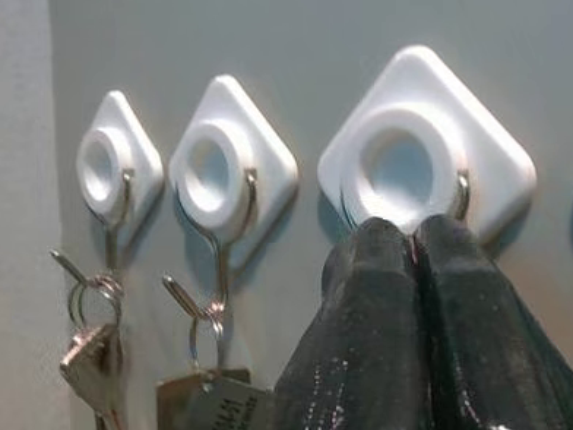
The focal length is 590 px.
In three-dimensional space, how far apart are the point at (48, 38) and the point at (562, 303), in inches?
8.8 inches

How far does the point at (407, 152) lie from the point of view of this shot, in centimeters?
12.1 centimeters

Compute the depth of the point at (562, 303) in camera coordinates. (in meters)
0.102 meters

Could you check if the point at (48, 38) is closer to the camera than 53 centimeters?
yes

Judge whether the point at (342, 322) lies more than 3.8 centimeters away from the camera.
yes

